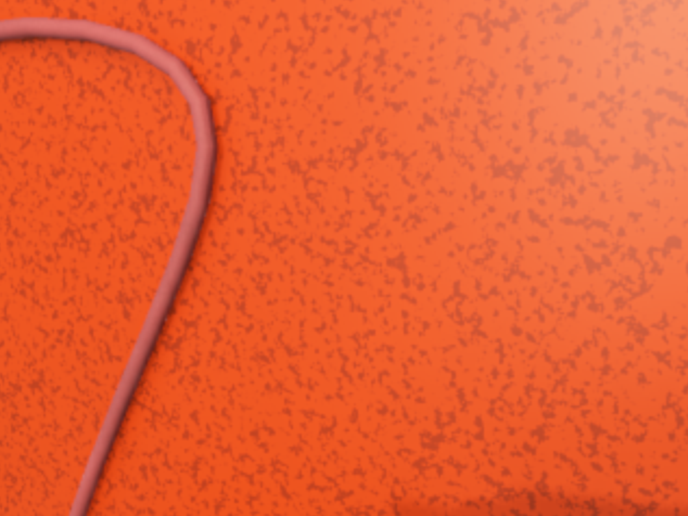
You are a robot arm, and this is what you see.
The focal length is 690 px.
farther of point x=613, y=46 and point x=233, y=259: Point x=233, y=259
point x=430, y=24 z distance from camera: 14 cm
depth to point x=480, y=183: 14 cm
